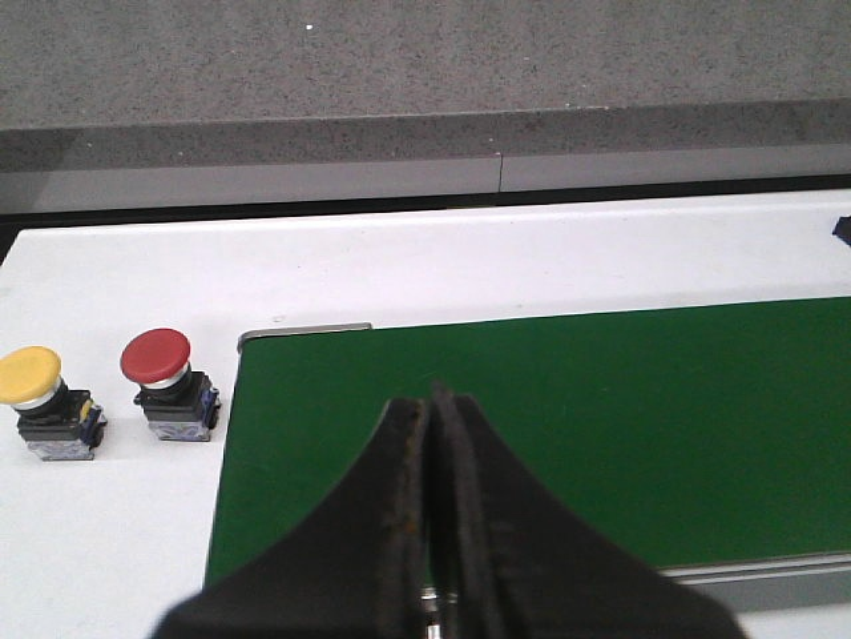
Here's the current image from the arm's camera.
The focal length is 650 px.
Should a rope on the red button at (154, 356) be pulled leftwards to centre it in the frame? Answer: no
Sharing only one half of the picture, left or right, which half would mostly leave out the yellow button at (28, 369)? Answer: right
